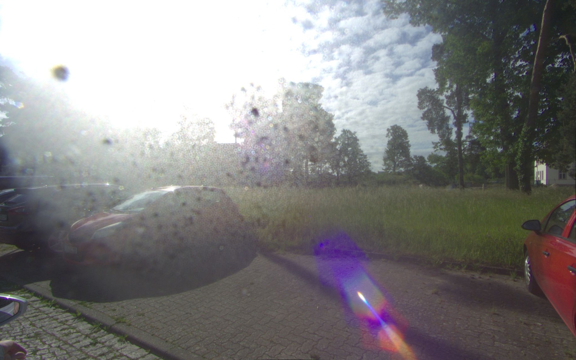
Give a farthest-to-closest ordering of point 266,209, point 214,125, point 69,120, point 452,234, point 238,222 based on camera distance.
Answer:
point 214,125
point 69,120
point 266,209
point 238,222
point 452,234

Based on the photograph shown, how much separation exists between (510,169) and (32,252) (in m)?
29.2

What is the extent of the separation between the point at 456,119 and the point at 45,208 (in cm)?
4327

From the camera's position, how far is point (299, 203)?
8755 mm

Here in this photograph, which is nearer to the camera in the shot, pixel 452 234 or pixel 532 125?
pixel 452 234

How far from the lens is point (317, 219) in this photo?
772 centimetres

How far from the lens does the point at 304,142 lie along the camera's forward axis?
5630 cm

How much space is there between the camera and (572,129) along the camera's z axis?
15.4 m

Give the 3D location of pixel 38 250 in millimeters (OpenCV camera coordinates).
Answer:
(-6079, 1526, 7163)

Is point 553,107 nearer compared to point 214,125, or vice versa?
point 553,107

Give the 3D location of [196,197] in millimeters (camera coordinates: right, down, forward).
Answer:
(-2098, 265, 6721)

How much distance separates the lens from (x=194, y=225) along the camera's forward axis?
650 centimetres

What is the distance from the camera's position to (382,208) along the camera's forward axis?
7.15 m

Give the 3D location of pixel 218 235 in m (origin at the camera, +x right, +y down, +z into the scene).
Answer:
(-1.70, 1.15, 7.15)

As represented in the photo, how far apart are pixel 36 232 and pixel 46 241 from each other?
248 mm

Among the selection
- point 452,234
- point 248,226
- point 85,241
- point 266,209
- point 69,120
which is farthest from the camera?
point 69,120

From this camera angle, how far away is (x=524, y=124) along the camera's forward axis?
21541mm

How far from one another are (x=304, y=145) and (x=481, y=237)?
2284 inches

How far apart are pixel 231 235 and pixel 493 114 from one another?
23.6 metres

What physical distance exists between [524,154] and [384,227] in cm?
1866

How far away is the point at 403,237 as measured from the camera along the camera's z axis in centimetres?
646

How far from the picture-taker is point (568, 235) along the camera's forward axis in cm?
328

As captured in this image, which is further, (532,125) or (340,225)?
(532,125)
